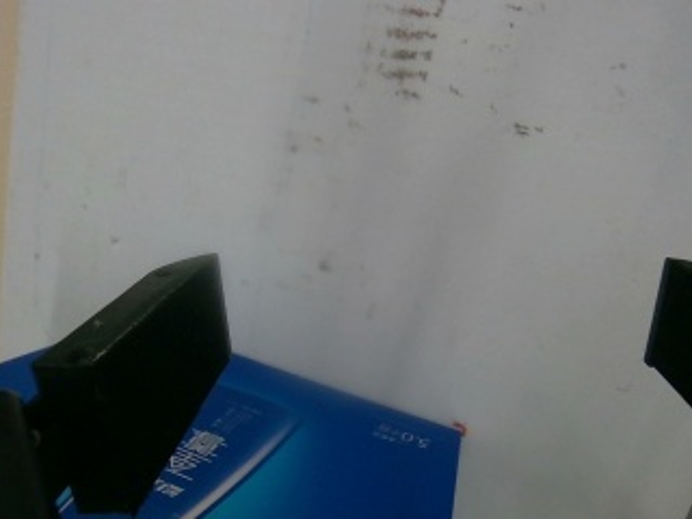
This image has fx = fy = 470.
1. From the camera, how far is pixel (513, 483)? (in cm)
29.1 cm
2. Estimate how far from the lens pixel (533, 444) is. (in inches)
11.2 in
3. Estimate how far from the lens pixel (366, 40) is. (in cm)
27.4 cm
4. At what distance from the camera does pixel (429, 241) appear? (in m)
0.282 m
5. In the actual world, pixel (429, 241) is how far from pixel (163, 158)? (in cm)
18.5 cm
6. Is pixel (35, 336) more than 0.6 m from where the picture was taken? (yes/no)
no
